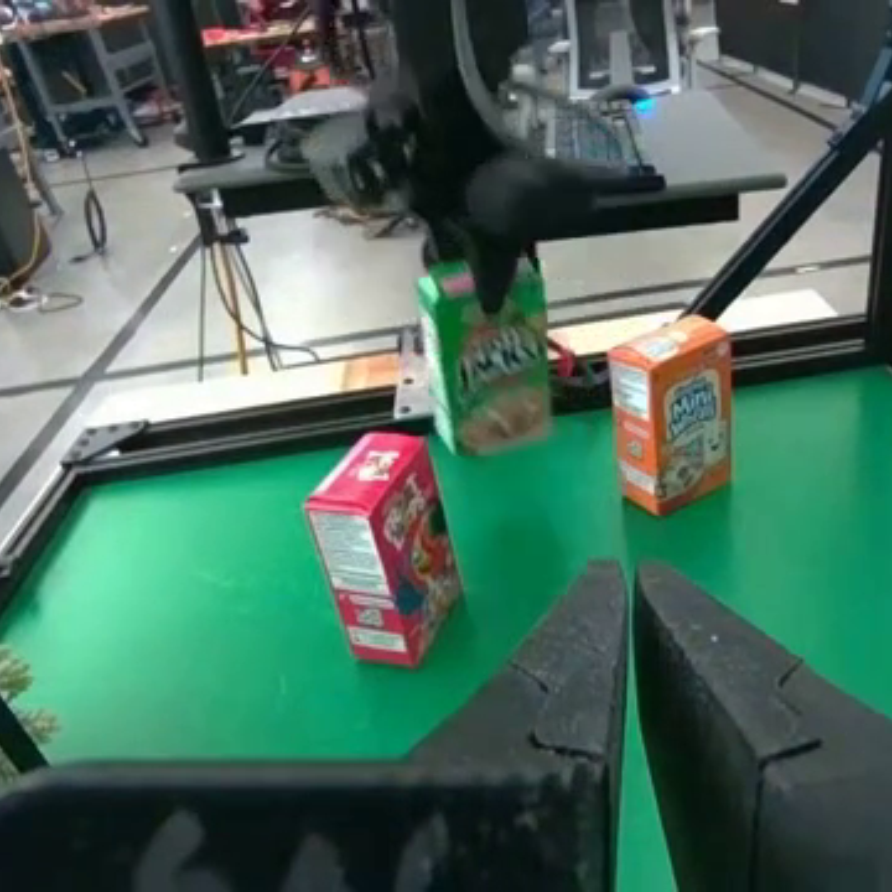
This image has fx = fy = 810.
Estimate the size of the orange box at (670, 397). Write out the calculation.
True span ≈ 13.3 cm
Edge pixels: (670, 323), (670, 511)
Span in pixels = 511 - 323 = 188 px
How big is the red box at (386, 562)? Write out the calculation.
True span ≈ 13.5 cm
Edge pixels: (358, 444), (411, 666)
Span in pixels = sqrt((411 - 358)^2 + (666 - 444)^2) = 228 px
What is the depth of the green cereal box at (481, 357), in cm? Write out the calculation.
True span ≈ 7.5 cm
Edge pixels: (429, 362), (545, 351)
Span in pixels = sqrt((545 - 429)^2 + (362 - 351)^2) = 117 px
Distance from the camera = focal length * true span / span in pixels = 810 * 7.5 / 117 = 51.9 cm
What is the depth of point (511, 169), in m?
0.40
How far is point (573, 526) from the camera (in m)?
0.58
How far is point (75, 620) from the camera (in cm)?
55.0
